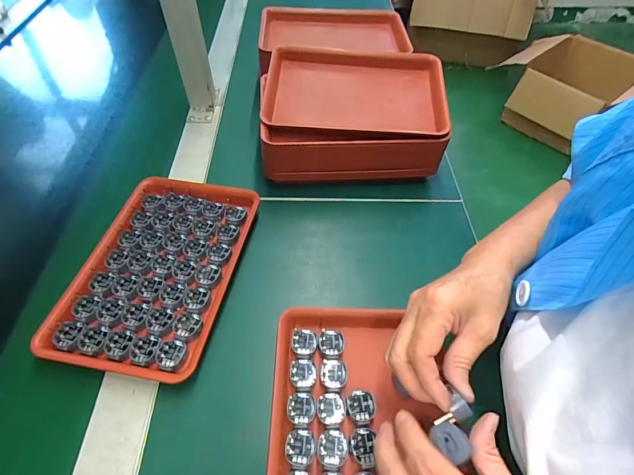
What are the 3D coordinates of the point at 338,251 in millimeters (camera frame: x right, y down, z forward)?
(26, 17, 438)

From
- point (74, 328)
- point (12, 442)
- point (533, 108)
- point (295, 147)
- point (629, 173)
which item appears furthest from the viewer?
point (533, 108)

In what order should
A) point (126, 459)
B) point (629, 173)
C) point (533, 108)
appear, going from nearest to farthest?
point (629, 173) < point (126, 459) < point (533, 108)

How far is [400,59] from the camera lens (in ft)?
1.724

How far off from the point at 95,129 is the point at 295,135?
14.02 inches

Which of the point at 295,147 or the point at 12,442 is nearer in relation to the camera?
the point at 295,147

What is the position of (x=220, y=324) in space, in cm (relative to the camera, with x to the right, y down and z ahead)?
(-9.9, 8.9, 37.2)

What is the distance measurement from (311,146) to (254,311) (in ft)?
0.670

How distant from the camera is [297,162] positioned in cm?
45.8

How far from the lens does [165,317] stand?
0.363 meters

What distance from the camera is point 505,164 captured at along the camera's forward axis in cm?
156.8

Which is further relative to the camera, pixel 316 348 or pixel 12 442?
pixel 12 442

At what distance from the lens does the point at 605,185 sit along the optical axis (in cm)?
25.0

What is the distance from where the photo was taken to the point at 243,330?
1.224ft

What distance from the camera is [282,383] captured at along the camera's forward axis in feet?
1.084

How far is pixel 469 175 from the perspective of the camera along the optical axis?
154.9 cm

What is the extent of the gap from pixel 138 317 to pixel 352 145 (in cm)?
30.4

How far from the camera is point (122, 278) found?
0.390 m

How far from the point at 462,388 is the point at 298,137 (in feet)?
1.055

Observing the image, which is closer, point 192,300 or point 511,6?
point 192,300

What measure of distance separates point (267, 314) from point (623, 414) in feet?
0.942

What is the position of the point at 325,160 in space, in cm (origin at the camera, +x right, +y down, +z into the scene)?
(1.0, -9.6, 45.8)

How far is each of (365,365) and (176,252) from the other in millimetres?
238
